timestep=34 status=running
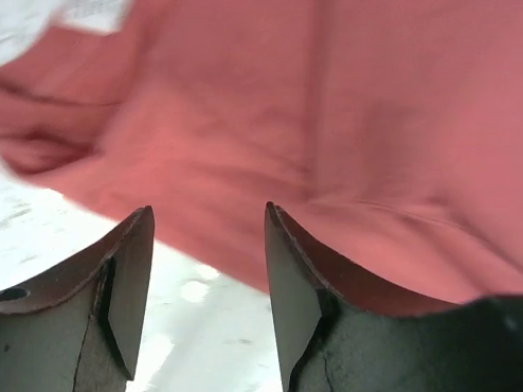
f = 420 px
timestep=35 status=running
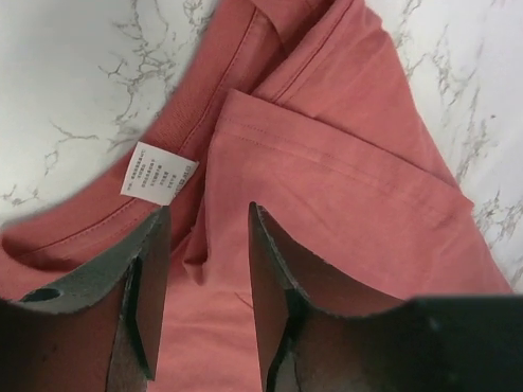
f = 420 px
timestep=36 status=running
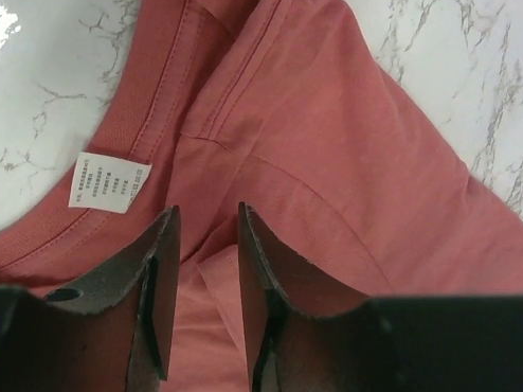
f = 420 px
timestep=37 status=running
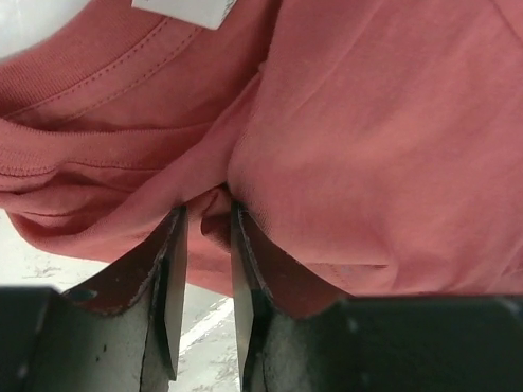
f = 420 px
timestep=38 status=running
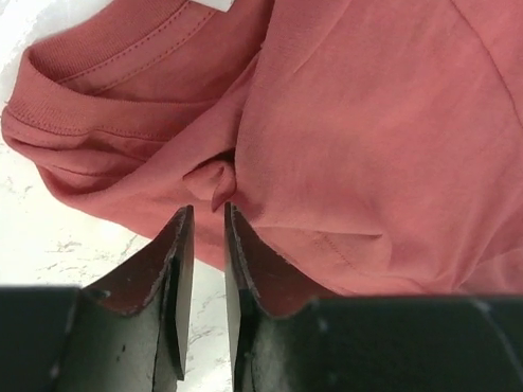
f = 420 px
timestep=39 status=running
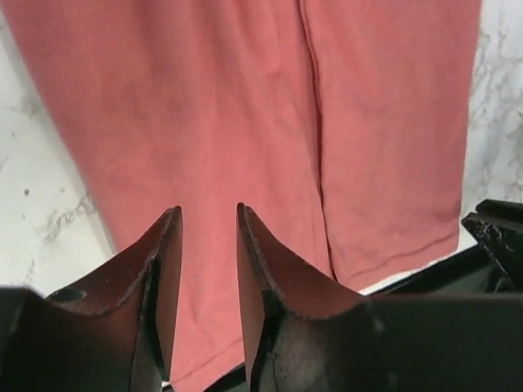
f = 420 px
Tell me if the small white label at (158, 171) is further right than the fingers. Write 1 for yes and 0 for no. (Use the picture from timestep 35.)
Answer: 0
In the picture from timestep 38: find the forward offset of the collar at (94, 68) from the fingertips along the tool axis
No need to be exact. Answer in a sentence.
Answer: For the fingertips to be even with the collar at (94, 68), the arm must advance 51 millimetres.
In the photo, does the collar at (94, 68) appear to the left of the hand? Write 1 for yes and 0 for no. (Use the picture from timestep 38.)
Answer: 1
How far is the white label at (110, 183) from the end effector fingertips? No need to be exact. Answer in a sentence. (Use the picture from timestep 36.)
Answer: From the end effector fingertips to the white label at (110, 183) it is 60 millimetres.
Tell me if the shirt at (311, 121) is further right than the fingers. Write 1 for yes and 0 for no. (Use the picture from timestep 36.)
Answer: 1
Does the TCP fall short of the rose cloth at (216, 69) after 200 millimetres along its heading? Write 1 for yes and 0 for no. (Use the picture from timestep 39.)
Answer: 0
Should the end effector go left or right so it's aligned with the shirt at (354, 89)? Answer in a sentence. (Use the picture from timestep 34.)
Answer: To grasp the shirt at (354, 89), the jaws have to slide right.
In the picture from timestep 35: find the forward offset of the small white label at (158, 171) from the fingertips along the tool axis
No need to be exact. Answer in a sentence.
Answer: Moving straight along its axis, the tool tip reaches the level of the small white label at (158, 171) after 42 millimetres.
